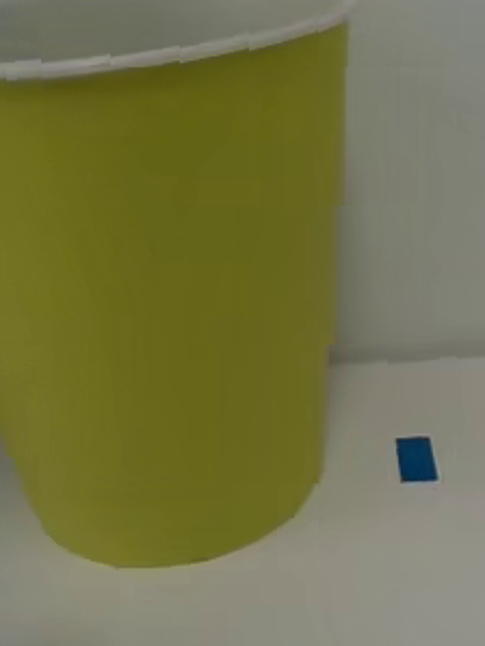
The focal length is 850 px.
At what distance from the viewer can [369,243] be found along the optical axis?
50.0cm

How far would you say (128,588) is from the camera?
37.8 cm

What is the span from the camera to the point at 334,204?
35.8cm

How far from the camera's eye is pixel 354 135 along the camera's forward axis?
466mm

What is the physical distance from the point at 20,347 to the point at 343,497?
0.179 meters

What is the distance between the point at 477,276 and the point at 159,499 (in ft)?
0.823

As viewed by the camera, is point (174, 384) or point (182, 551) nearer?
point (174, 384)

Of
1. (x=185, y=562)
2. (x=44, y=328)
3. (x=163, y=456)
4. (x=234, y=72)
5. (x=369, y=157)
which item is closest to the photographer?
(x=234, y=72)

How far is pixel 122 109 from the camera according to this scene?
0.885ft

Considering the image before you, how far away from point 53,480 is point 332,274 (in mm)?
153

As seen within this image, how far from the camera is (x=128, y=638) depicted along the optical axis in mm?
352

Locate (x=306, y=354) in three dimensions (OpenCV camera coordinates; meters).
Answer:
(0.028, 0.014, 0.371)

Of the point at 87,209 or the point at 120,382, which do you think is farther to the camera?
the point at 120,382

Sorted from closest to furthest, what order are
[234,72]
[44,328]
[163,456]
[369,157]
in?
[234,72]
[44,328]
[163,456]
[369,157]

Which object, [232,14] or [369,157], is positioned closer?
[232,14]

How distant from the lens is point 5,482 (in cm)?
45.5

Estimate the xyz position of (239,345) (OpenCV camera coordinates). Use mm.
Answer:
(-1, 9, 335)

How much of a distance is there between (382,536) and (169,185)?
7.91 inches

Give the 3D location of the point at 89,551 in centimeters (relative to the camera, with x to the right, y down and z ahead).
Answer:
(-7.0, 10.6, 39.2)

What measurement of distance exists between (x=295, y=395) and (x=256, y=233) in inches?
3.52

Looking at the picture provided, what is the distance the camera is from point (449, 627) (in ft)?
1.119

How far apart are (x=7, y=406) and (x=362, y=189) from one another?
0.233 meters

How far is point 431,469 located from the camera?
0.434 metres
